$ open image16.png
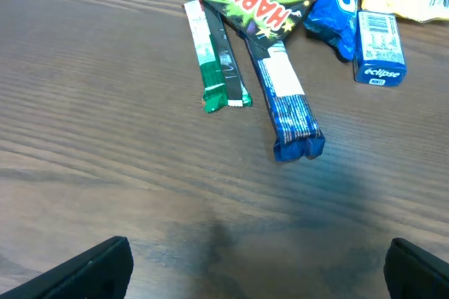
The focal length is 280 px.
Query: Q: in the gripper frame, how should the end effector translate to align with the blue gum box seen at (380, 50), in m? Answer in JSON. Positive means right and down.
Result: {"right_m": 0.11, "down_m": -0.05}
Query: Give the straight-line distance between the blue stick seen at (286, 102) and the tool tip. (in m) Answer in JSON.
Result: {"answer_m": 0.13}
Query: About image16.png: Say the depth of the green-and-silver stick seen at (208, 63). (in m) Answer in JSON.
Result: {"answer_m": 0.22}
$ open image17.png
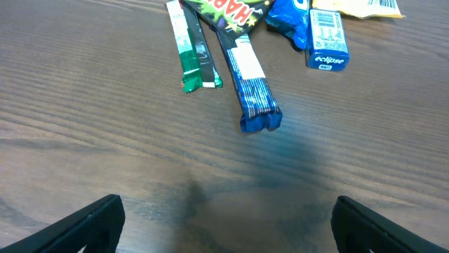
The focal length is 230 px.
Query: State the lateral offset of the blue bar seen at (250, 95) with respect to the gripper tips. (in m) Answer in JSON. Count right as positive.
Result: {"right_m": 0.02}
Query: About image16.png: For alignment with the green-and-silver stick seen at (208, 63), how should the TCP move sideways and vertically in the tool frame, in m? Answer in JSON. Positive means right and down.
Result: {"right_m": -0.04, "down_m": -0.04}
